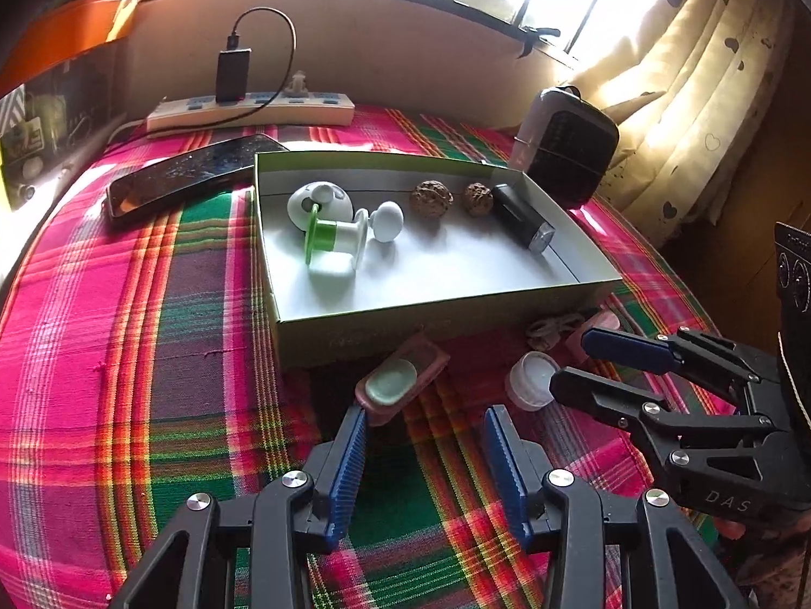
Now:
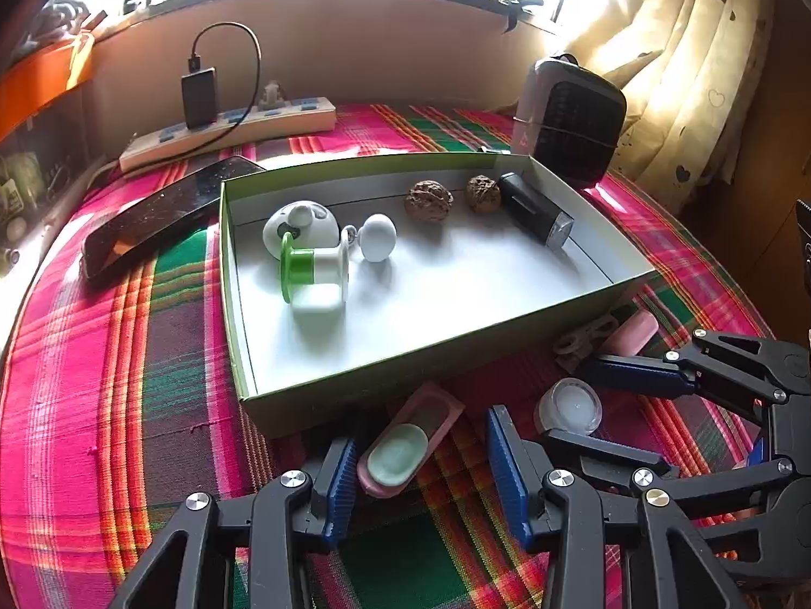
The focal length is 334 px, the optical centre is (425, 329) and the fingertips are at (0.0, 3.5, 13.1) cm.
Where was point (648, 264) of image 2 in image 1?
[619, 277]
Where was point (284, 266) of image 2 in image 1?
[311, 231]
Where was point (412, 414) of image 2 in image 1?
[405, 354]
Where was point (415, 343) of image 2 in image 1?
[415, 300]
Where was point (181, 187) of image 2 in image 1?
[209, 153]
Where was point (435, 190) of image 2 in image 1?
[439, 189]
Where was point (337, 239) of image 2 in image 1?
[351, 219]
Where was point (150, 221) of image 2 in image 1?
[178, 176]
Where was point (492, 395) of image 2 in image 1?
[473, 360]
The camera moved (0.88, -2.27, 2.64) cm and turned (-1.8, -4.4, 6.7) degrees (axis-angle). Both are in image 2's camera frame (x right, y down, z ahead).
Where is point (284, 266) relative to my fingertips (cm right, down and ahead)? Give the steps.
Match in image 1: (311, 231)
Lens distortion: small
Without the rotation = (311, 231) rotated by (1.8, 4.4, -6.7) degrees = (327, 234)
Shift in x = 327 - 284 = 43 px
Pixels from centre = 327 - 425 = -98 px
Depth = (focal length * move right - pixels from centre * move ahead) / shift = (334 * 0.88 - (-98) * 2.64) / 43 = (293.92 - (-258.72)) / 43 = 552.64 / 43 = 12.9 cm
Right of the camera: about -5.9 cm
Down from the camera: about -2.6 cm
From the fingertips = (right, down, depth) - fingertips = (-5.9, -2.6, 12.9) - (0.0, 3.5, 13.1) = (-5.9, -6.1, -0.2) cm
Between the fingers? no
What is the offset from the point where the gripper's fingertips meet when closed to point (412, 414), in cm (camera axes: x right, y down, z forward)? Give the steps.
Match in image 1: (405, 354)
Lens distortion: small
Without the rotation = (405, 354) rotated by (1.8, 4.4, -6.7) degrees = (433, 344)
Shift in y = 344 - 414 = -70 px
Pixels from centre = 344 - 329 = 15 px
Depth = (focal length * move down - pixels from centre * move ahead) / shift = (334 * (-2.27) - 15 * 2.64) / (-70) = (-758.18 - 39.6) / (-70) = -797.78 / (-70) = 11.4 cm
Right of the camera = (x - centre x) * depth / focal length = (412 - 425) * 11.4 / 334 = -0.4 cm
Down from the camera = (y - centre y) * depth / focal length = (414 - 329) * 11.4 / 334 = 2.9 cm
From the fingertips = (right, down, depth) - fingertips = (-0.4, 2.9, 11.4) - (0.0, 3.5, 13.1) = (-0.4, -0.6, -1.7) cm
Between the fingers? yes
